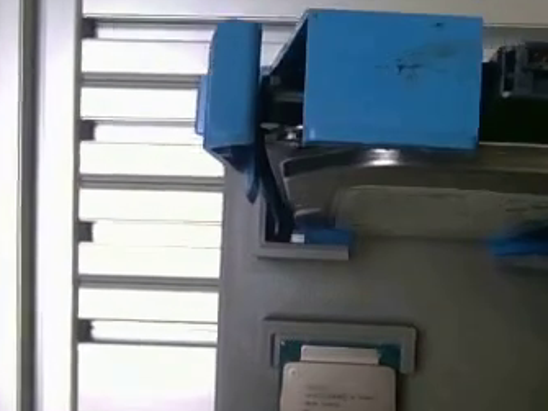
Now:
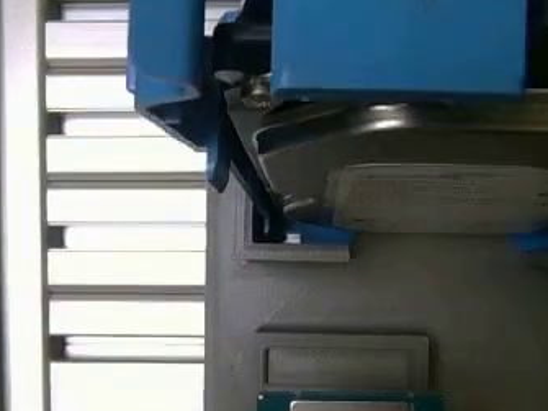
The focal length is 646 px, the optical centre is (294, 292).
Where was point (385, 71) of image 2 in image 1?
[381, 129]
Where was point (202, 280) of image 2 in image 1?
[216, 273]
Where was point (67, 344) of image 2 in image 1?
[93, 328]
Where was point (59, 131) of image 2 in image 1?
[91, 137]
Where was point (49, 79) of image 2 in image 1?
[84, 90]
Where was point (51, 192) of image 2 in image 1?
[83, 191]
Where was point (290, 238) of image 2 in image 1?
[295, 237]
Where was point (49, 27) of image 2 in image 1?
[85, 44]
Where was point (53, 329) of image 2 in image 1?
[81, 314]
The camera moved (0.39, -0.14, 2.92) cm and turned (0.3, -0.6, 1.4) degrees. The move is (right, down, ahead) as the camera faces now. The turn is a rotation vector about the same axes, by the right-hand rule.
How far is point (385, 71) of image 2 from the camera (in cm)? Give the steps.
In image 1: (381, 129)
Lens distortion: small
Corrected for the turn = (381, 129) rotated by (-0.3, 0.6, -1.4) degrees = (384, 130)
Disparity in y = 130 - 71 = 59 px
Pixels from centre = 130 - 292 = -162 px
Depth = (focal length * move down - pixels from centre * move ahead) / disparity = (646 * (-0.14) - (-162) * 2.92) / 59 = (-90.44 - (-473.04)) / 59 = 382.6 / 59 = 6.5 cm
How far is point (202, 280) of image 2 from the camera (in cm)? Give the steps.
In image 1: (216, 273)
Lens distortion: small
Corrected for the turn = (216, 273) rotated by (-0.3, 0.6, -1.4) degrees = (222, 278)
Disparity in x = 222 - 202 = 20 px
Pixels from centre = 222 - 294 = -72 px
Depth = (focal length * move right - pixels from centre * move ahead) / disparity = (646 * 0.39 - (-72) * 2.92) / 20 = (251.94 - (-210.24)) / 20 = 462.18 / 20 = 23.1 cm
